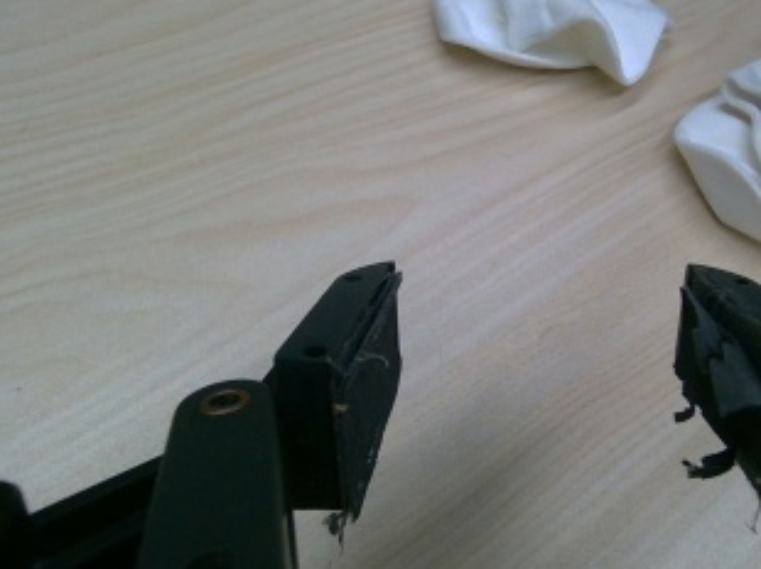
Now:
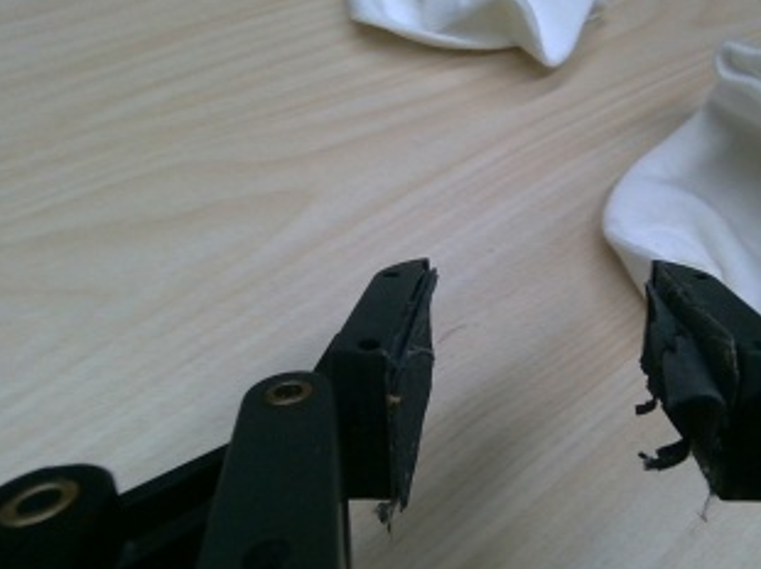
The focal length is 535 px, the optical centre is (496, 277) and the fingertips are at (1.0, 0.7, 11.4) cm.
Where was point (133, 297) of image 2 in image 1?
[265, 289]
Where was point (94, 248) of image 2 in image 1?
[229, 245]
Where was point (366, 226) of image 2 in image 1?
[466, 230]
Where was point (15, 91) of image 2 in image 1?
[153, 105]
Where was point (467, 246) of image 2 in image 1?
[559, 250]
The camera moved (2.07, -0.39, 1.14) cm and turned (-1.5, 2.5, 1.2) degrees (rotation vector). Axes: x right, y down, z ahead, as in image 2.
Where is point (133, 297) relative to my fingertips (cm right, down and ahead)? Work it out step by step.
In image 1: (265, 289)
Lens distortion: small
With the camera's turn undone = (265, 289) rotated by (1.5, -2.5, -1.2) degrees = (237, 280)
Shift in x = 237 - 133 = 104 px
Pixels from centre = 237 - 496 = -259 px
Depth = (focal length × move right - pixels from centre × move ahead) / shift = (535 × 2.07 - (-259) × 1.14) / 104 = (1107.45 - (-295.26)) / 104 = 1402.71 / 104 = 13.5 cm
Right of the camera = (x - centre x) × depth / focal length = (133 - 496) × 13.5 / 535 = -9.2 cm
Down from the camera = (y - centre y) × depth / focal length = (297 - 277) × 13.5 / 535 = 0.5 cm
From the fingertips = (right, down, depth) - fingertips = (-9.2, 0.5, 13.5) - (1.0, 0.7, 11.4) = (-10.2, -0.2, 2.1) cm
Between the fingers? no
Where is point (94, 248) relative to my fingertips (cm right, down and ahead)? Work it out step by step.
In image 1: (229, 245)
Lens distortion: small
With the camera's turn undone = (229, 245) rotated by (1.5, -2.5, -1.2) degrees = (198, 236)
Shift in x = 198 - 94 = 104 px
Pixels from centre = 198 - 496 = -298 px
Depth = (focal length × move right - pixels from centre × move ahead) / shift = (535 × 2.07 - (-298) × 1.14) / 104 = (1107.45 - (-339.72)) / 104 = 1447.17 / 104 = 13.9 cm
Right of the camera ≈ -10.6 cm
Down from the camera ≈ -0.8 cm
From the fingertips = (right, down, depth) - fingertips = (-10.6, -0.8, 13.9) - (1.0, 0.7, 11.4) = (-11.6, -1.5, 2.5) cm
Between the fingers? no
